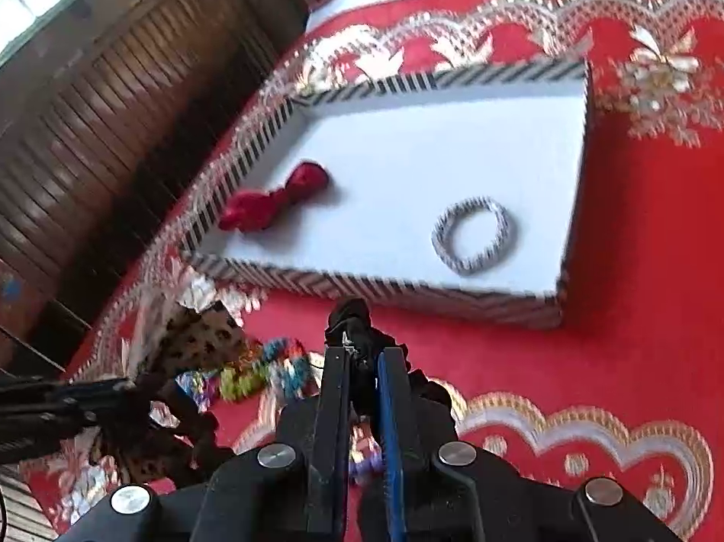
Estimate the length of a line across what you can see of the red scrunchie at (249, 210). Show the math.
Physical size ≈ 11.1 cm
Opposite edges: (219, 225), (328, 174)
Size in the image = √((328 − 219)² + (225 − 174)²) = 120 px
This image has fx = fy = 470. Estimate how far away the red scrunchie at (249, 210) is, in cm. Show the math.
Depth = focal length × physical size / size in the image = 470 × 11.1 / 120 = 43.5 cm
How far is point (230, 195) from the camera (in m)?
0.459
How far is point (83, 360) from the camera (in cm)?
44.8
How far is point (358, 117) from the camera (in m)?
0.482
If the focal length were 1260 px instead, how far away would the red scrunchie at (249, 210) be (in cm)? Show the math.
Depth = focal length × physical size / size in the image = 1260 × 11.1 / 120 = 116.5 cm
